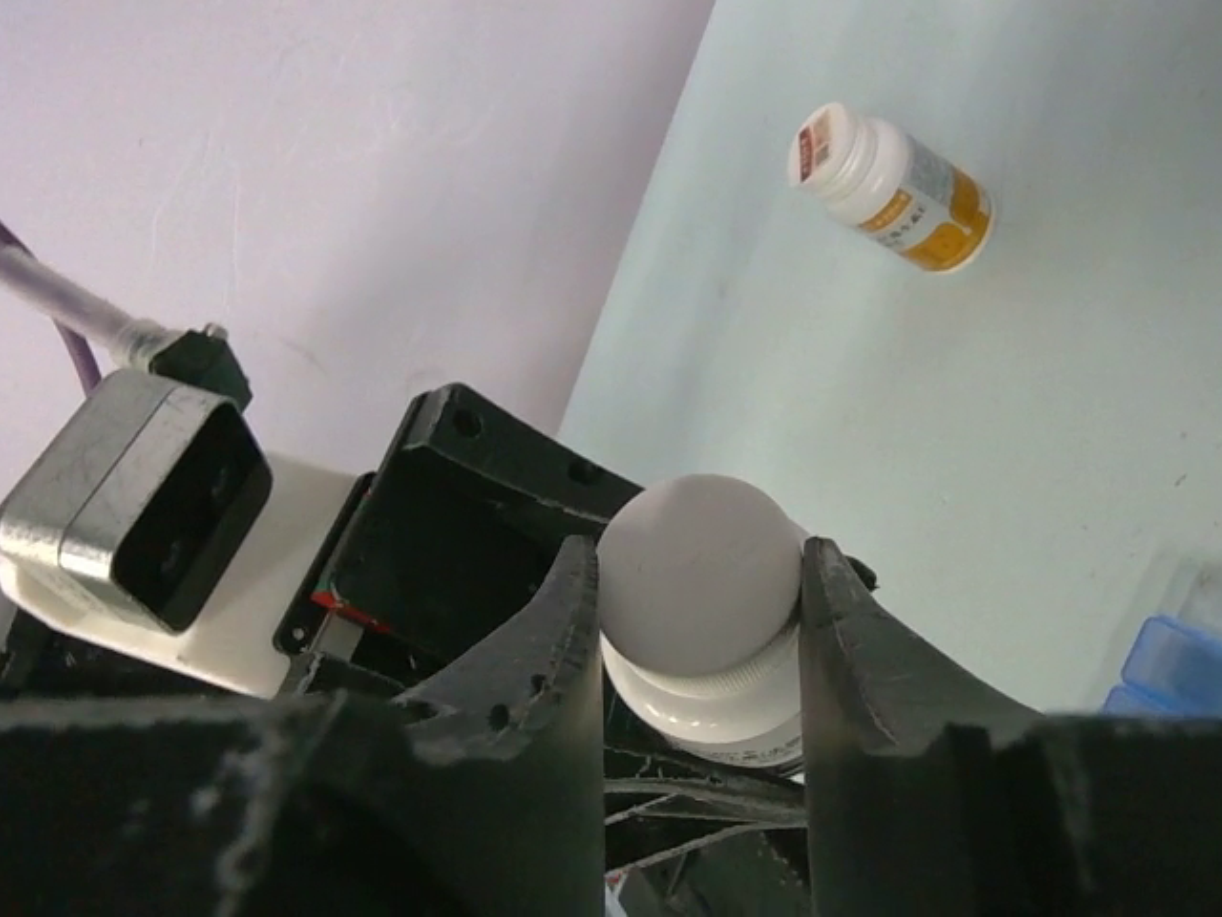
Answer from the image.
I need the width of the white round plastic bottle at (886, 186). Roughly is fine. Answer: around 5 centimeters
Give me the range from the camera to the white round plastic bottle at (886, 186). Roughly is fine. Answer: around 37 centimeters
